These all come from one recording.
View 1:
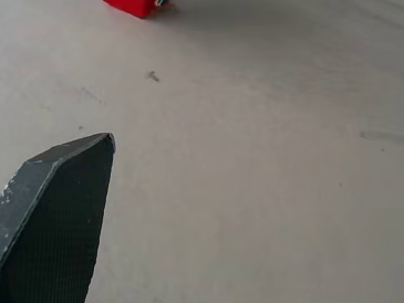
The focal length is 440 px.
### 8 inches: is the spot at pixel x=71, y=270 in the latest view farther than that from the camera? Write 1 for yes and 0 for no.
0

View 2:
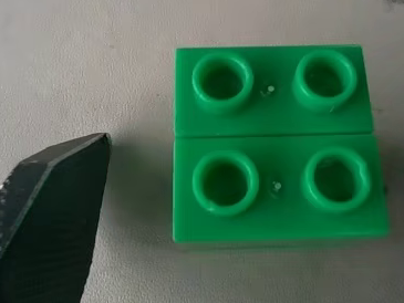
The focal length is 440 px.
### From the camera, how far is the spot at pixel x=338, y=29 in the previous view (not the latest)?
11.6 inches

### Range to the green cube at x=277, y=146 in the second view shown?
3.0 inches

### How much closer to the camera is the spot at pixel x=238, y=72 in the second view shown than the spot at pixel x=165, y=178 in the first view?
5.0 inches

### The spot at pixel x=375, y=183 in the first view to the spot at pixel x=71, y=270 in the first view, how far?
7.0 inches

